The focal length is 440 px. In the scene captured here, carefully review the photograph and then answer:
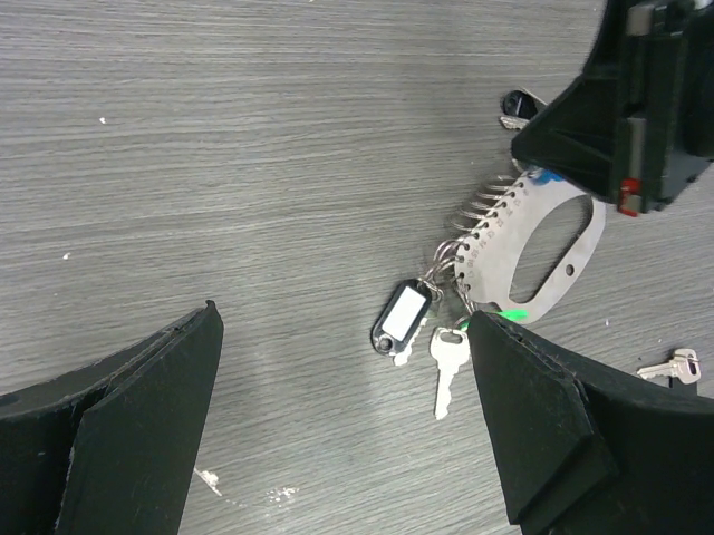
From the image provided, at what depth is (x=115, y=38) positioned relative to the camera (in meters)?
0.233

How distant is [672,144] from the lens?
0.169 meters

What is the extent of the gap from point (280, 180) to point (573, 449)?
20.3 centimetres

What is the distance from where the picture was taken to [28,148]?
210 mm

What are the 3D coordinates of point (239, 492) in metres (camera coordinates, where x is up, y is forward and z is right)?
(-0.108, 0.211, -0.058)

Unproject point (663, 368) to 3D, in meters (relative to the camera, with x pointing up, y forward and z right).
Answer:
(-0.070, 0.309, 0.218)

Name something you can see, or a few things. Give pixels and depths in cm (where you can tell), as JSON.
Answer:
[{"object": "black tag", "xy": [404, 315], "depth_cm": 25.0}, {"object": "silver key", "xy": [446, 362], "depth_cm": 25.8}, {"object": "keyring", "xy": [524, 262]}]

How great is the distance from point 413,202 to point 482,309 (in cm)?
7.9

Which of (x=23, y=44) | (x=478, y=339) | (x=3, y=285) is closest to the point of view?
(x=478, y=339)

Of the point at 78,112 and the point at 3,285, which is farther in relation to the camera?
the point at 78,112

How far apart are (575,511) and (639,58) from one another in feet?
0.537

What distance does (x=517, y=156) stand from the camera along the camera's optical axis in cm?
26.0

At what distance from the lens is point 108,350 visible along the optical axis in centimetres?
20.5

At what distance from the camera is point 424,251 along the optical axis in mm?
267

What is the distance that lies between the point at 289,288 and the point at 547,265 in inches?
6.88

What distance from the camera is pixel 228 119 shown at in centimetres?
24.4

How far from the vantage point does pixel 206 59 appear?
0.808ft

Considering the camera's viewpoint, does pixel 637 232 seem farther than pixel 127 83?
Yes
